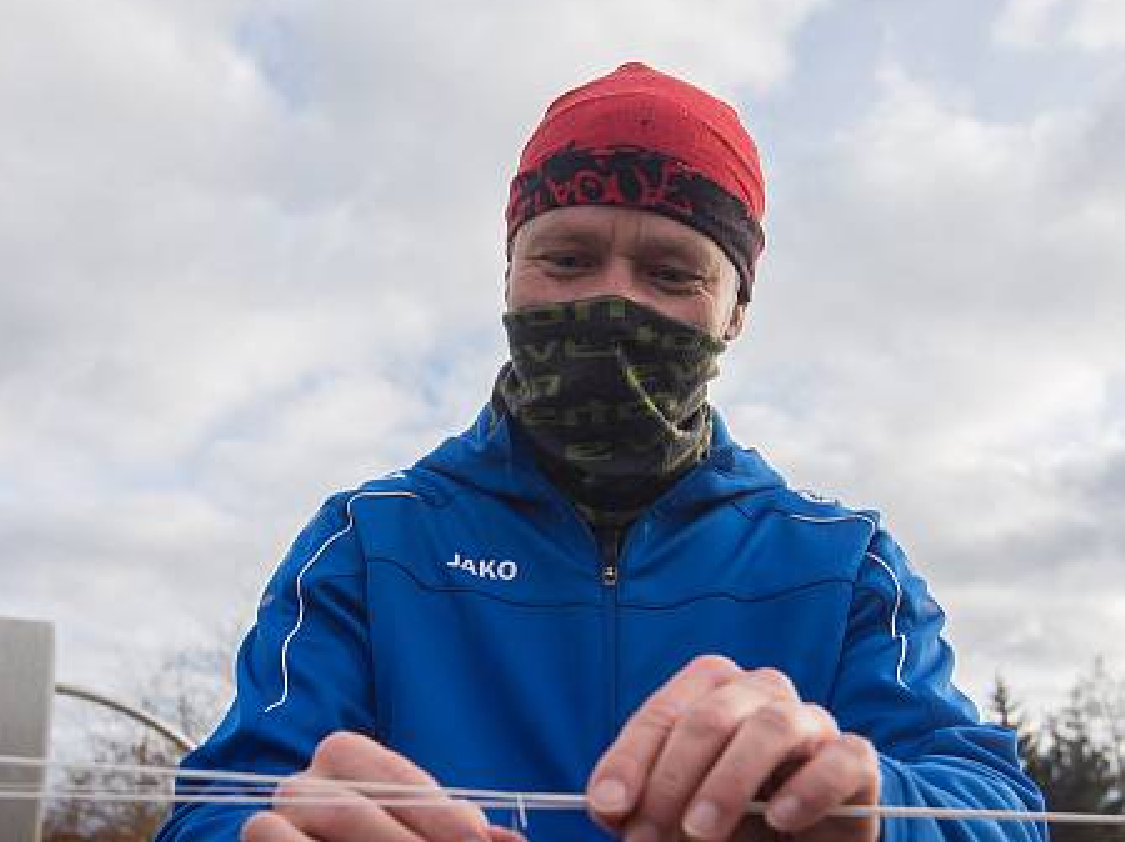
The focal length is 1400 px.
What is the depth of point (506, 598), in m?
1.12
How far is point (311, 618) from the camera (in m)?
1.11
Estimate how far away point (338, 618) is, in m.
1.11
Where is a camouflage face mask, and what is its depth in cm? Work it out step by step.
Pixel: (608, 398)
Edges: (511, 311), (688, 468)
Apparent size = √((688 − 511)² + (468 − 311)²) = 237 px
Physical size ≈ 19.9 cm
Depth = focal length × physical size ÷ apparent size = 1400 × 19.9 ÷ 237 = 117.6 cm
